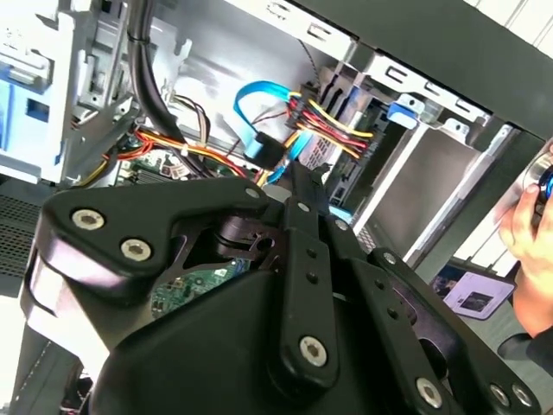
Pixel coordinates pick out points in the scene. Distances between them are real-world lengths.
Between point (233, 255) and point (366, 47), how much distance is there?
128mm

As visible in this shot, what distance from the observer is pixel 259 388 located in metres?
0.06

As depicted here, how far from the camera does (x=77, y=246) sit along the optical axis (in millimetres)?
65

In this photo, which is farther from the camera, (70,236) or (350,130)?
(350,130)

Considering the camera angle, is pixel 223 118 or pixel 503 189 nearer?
pixel 503 189

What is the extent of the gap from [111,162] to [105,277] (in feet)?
0.86

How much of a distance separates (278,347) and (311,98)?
0.17 metres

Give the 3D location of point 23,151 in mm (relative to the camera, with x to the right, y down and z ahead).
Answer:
(-133, -28, 179)

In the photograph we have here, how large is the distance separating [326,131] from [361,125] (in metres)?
0.03

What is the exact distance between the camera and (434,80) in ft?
0.59

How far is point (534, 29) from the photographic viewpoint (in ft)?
1.10

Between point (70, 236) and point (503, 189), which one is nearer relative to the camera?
point (70, 236)

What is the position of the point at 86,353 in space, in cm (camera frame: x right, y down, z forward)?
(-3.7, 2.9, 6.7)

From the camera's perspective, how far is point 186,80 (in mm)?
329

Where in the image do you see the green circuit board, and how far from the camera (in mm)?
[186,290], 431 mm

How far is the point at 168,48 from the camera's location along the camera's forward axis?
0.856ft

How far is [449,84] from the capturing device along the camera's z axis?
7.08 inches

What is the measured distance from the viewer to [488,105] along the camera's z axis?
0.613 ft
